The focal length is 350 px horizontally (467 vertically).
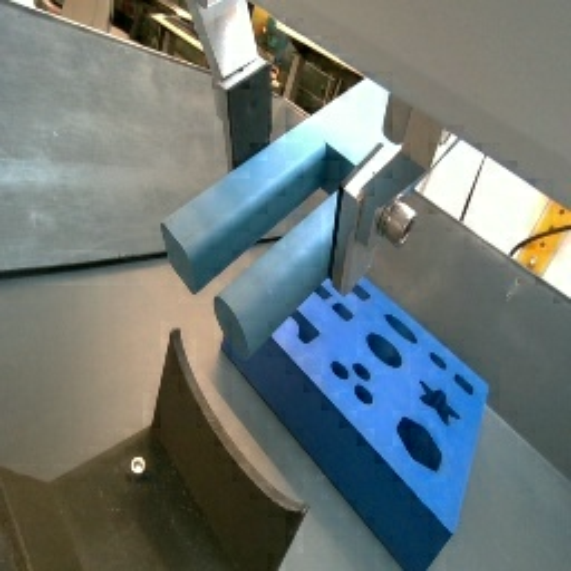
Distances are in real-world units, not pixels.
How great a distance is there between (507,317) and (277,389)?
364 mm

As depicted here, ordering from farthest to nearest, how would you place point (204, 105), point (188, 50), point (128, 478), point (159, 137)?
point (188, 50), point (204, 105), point (159, 137), point (128, 478)

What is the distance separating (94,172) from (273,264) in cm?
33.8

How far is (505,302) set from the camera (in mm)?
487

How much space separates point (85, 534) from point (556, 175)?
241 millimetres

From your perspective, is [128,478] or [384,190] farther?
[128,478]

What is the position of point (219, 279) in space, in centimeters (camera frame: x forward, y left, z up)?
(44.4, 7.5, 0.5)

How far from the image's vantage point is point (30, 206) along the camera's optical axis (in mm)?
325

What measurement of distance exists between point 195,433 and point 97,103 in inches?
12.56

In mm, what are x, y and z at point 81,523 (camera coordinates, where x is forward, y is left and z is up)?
(199, 114, -103)

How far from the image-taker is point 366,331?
0.393m

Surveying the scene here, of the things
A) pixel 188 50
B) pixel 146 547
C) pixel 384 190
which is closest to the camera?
pixel 384 190

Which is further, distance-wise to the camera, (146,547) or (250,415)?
(250,415)

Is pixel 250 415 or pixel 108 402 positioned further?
pixel 250 415

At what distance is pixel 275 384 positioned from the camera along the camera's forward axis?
0.321m

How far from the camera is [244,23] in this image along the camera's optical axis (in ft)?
0.424

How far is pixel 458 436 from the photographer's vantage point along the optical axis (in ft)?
1.062

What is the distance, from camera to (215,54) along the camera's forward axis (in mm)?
126

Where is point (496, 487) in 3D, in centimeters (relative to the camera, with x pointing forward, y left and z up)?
(37.9, -23.9, -16.7)

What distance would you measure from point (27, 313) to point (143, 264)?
0.430 feet

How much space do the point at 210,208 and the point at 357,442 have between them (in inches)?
8.26

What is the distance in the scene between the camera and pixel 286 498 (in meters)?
0.188

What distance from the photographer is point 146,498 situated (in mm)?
222
